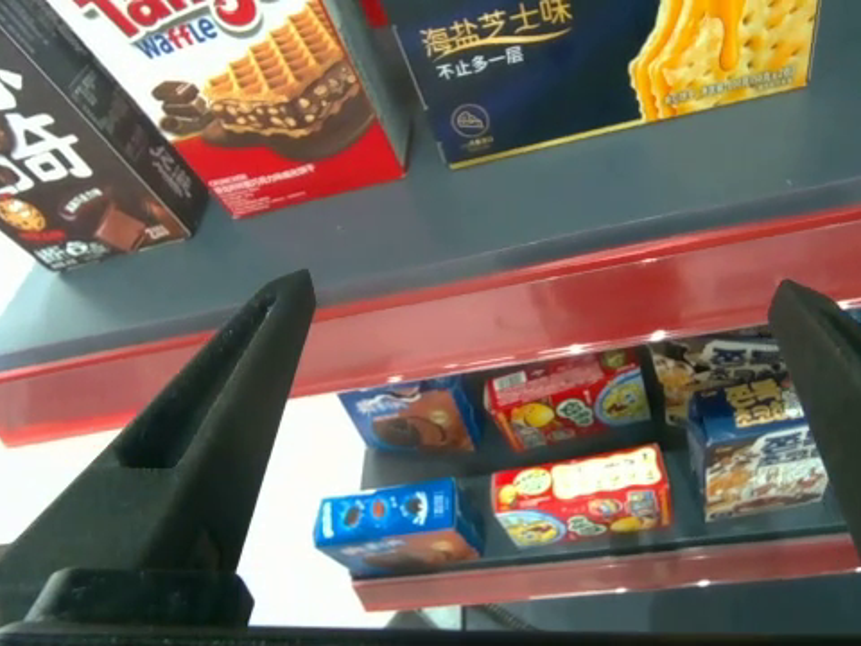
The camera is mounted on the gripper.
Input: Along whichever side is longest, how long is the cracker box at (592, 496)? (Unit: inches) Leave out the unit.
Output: 6
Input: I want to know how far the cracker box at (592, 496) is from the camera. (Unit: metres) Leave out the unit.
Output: 0.48
